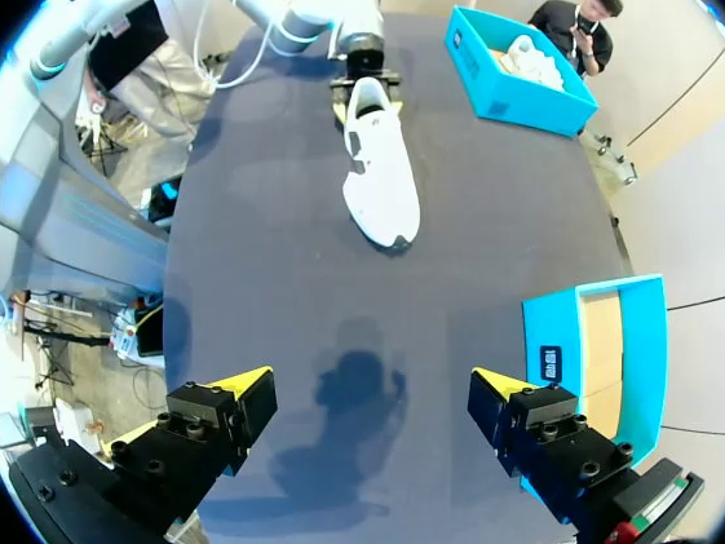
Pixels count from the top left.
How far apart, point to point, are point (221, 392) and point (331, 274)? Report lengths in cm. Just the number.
35
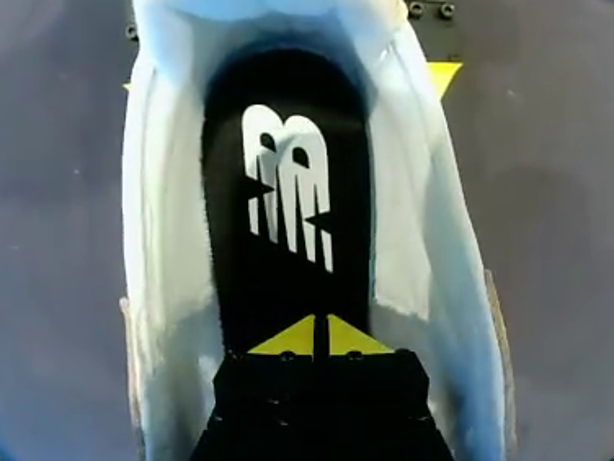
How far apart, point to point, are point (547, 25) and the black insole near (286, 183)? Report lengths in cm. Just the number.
18
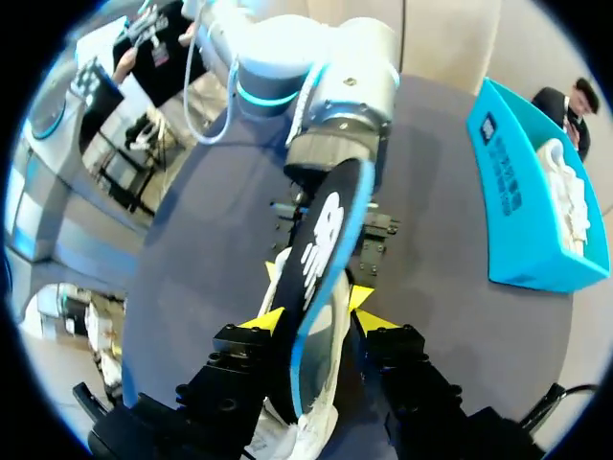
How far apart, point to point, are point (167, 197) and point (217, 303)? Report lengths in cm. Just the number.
29
